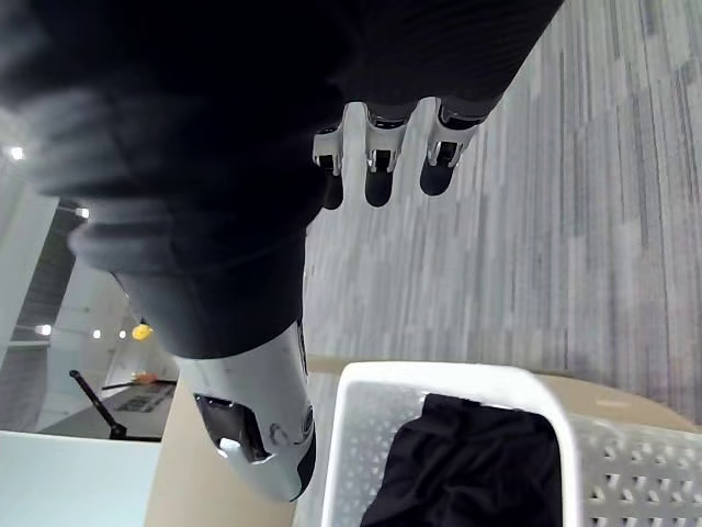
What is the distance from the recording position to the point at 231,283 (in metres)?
0.056

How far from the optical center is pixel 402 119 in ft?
0.393

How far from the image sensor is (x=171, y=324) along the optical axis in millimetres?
60

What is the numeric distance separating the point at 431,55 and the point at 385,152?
0.085m

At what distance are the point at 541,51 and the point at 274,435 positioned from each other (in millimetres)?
906

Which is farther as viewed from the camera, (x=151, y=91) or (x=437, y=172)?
(x=437, y=172)

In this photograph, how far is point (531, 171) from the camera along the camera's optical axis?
63.7cm

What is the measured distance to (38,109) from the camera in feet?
0.132

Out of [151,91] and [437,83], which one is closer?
[151,91]

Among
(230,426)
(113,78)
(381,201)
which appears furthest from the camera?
(381,201)

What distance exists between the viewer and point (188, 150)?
40 millimetres

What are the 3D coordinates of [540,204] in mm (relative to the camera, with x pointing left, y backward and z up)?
(-360, -604, 129)

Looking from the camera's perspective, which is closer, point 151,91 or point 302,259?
point 151,91

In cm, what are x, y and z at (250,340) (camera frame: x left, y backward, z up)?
(1.9, -6.7, -1.3)

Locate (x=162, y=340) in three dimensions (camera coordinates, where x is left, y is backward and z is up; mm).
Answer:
(35, -64, -13)

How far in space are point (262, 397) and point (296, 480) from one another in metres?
0.036

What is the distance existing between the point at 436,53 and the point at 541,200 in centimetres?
64.8

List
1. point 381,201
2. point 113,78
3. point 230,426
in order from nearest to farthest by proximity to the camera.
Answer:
point 113,78, point 230,426, point 381,201

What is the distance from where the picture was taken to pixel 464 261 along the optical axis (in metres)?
0.721

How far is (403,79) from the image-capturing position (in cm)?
6.9

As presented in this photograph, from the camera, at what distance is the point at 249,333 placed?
6.6cm

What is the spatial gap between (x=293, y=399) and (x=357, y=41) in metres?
0.073

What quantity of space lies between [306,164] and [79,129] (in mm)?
31
